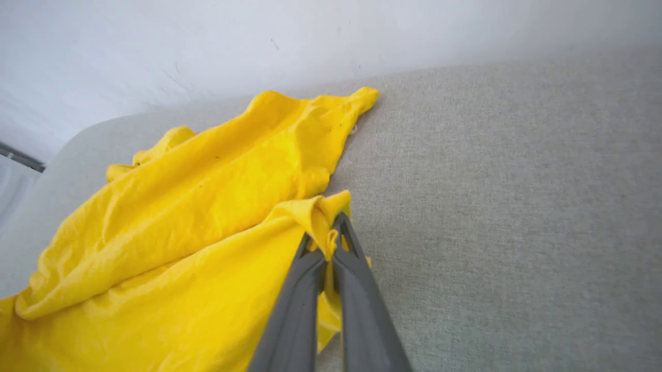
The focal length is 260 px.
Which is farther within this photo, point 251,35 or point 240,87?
point 240,87

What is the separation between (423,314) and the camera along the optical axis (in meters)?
0.143

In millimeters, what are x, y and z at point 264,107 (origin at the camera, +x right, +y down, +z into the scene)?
(-64, -77, 255)

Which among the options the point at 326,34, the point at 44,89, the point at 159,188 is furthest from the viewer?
the point at 44,89

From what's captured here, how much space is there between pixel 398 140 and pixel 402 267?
0.338 ft

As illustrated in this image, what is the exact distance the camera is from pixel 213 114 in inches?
13.22

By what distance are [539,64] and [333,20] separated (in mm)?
247

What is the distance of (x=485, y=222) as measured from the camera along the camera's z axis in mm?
157

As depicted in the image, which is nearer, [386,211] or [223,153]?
[386,211]

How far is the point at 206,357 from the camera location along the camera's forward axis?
0.139m

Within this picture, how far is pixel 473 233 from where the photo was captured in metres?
0.156

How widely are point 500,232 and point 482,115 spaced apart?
3.89 inches

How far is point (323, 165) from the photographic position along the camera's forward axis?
207 millimetres

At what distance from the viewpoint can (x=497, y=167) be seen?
0.173m

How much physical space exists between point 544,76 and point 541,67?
13 millimetres

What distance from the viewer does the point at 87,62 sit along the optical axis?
52.7 cm

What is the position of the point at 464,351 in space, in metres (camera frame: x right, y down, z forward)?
(0.070, 0.086, 0.129)

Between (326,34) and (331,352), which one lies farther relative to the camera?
(326,34)

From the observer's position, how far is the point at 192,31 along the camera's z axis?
40.5 centimetres

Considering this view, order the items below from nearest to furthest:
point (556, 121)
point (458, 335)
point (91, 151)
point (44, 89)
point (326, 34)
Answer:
1. point (458, 335)
2. point (556, 121)
3. point (326, 34)
4. point (91, 151)
5. point (44, 89)

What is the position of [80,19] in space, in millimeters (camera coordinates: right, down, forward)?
(-435, -293, 423)

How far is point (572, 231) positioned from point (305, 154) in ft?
0.575

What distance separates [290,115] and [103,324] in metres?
0.238
